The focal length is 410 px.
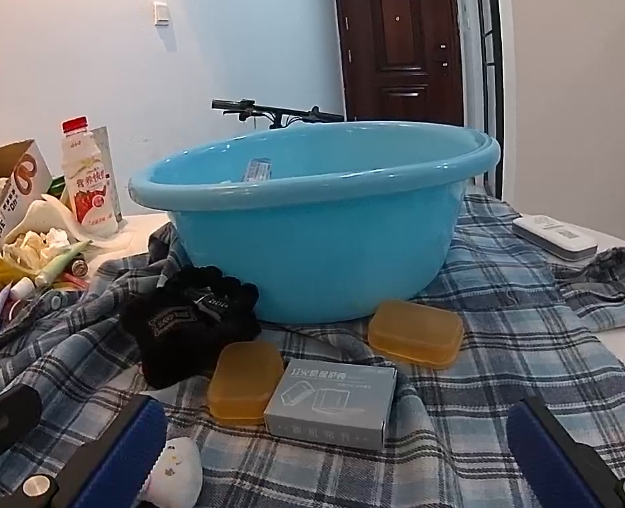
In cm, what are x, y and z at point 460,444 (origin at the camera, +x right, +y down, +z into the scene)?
(7.5, 9.7, 18.5)

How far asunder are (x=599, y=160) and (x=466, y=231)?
1.28 m

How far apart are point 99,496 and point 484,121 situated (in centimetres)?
326.6

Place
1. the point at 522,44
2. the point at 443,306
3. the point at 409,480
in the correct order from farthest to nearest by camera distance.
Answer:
1. the point at 522,44
2. the point at 443,306
3. the point at 409,480

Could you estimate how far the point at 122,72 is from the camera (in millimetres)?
1152

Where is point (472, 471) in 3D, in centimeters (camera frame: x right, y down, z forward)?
(7.7, 10.5, 16.8)

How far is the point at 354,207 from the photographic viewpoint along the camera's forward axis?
0.23m

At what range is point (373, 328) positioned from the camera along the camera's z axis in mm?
260

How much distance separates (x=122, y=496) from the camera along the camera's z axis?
0.08 meters

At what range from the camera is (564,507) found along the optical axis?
0.07 m

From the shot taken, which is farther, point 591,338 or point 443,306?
point 443,306

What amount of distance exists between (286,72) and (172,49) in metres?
1.22

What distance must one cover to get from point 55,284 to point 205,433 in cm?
33.5

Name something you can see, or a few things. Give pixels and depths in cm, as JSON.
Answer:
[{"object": "blue basin", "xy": [310, 257], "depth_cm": 24.8}, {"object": "grey box", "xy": [334, 402], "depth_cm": 20.0}]

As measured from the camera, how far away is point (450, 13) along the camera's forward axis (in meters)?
3.27

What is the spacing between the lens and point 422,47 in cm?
349.9

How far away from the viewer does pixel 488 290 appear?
30.0cm

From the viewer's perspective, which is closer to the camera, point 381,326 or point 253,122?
point 381,326
